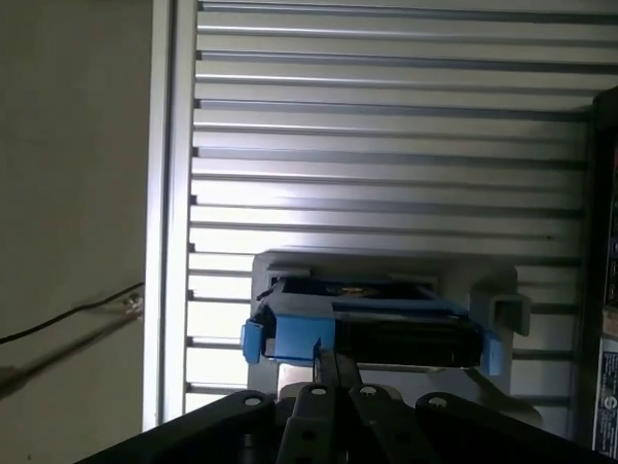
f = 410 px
- What's nearer the camera in this picture, point [194, 232] or point [24, 246]?
- Point [194, 232] is closer to the camera.
- Can you measure point [194, 232] to point [612, 146]? A rough figure will do.
- It's about 331 mm.
- Estimate how far from the lens point [499, 194] is. A rough figure will do.
- About 335 mm from the camera.
- Is point [612, 146] out past 200 mm from the camera?
- Yes.
